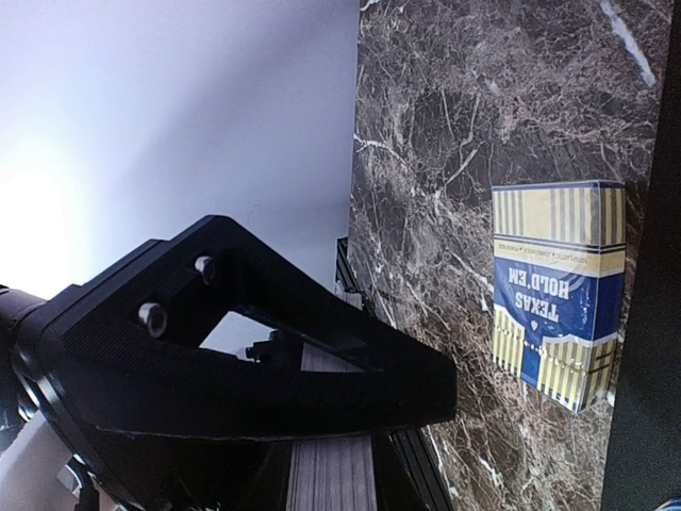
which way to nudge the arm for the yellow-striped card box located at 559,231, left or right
The lateral correction needed for the yellow-striped card box located at 559,231 is to the right.
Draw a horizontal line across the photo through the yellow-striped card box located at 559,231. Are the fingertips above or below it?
In the photo, the fingertips are below the yellow-striped card box located at 559,231.
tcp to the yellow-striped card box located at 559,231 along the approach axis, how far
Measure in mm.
For the fingertips to be even with the yellow-striped card box located at 559,231, the arm must advance 52 mm.
